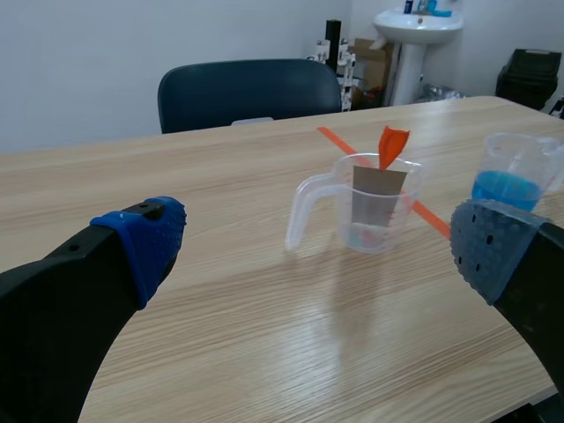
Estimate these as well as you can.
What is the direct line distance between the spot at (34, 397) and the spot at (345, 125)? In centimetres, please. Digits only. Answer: 68.6
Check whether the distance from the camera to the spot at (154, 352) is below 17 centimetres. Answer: no
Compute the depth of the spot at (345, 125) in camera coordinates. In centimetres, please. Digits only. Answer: 69.4
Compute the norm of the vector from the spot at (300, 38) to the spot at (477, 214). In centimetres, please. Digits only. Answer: 202.5
